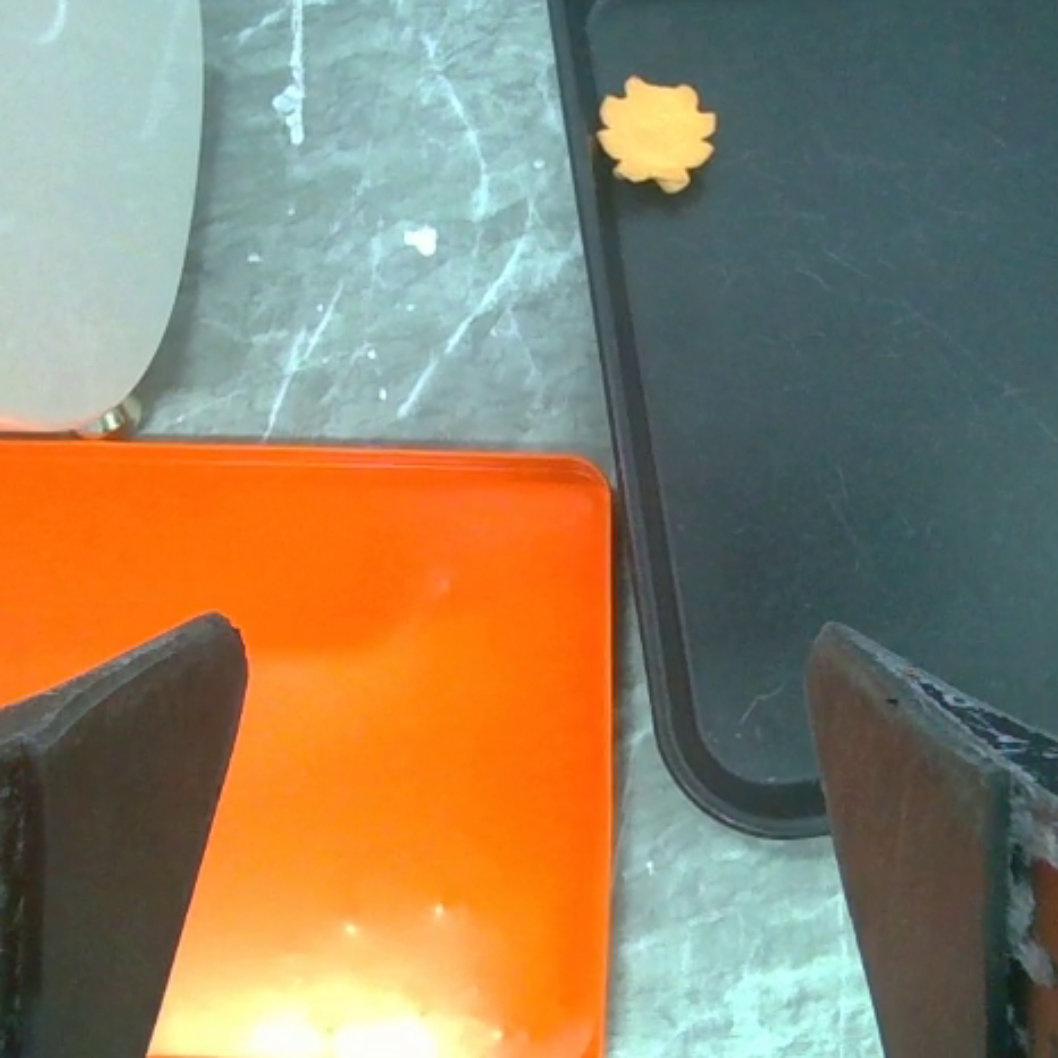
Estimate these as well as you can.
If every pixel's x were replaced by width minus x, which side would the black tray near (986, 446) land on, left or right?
left
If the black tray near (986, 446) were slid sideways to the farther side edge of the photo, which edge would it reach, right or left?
left
